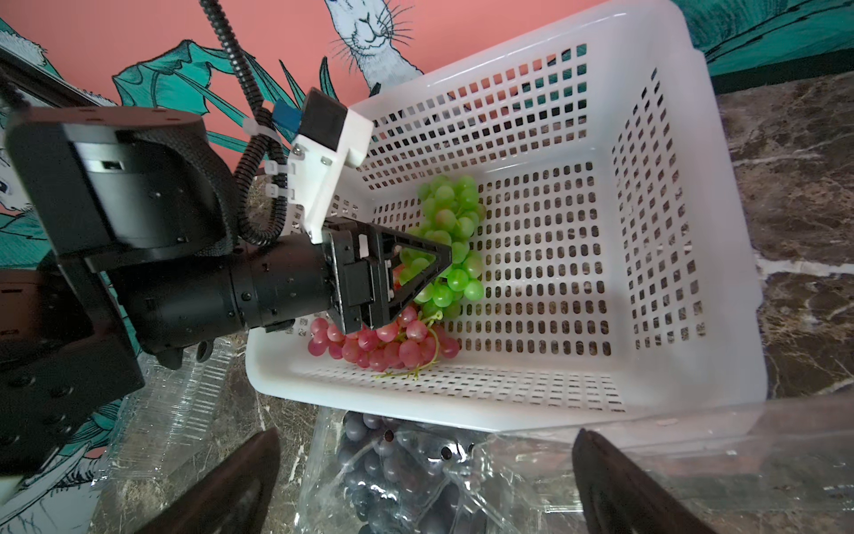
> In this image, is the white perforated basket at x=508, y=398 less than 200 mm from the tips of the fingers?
Yep.
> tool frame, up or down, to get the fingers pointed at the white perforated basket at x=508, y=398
Down.
